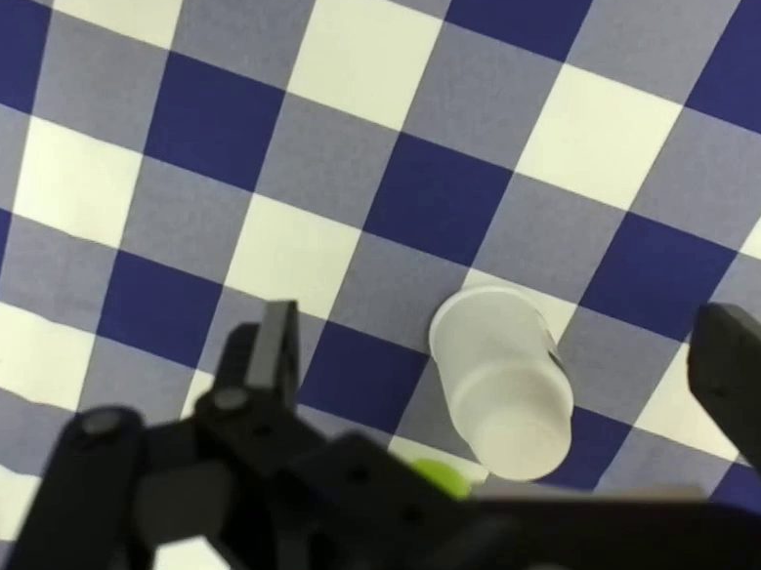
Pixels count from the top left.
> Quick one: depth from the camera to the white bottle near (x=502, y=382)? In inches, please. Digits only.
8.8
